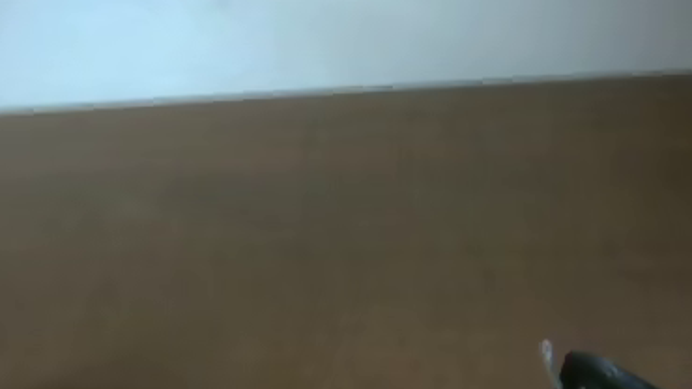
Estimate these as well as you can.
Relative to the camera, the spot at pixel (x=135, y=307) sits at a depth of 36.0 centimetres.
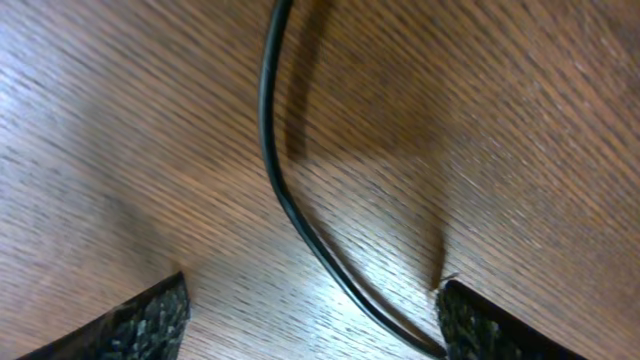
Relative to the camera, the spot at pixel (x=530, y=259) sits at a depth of 10.0 centimetres.
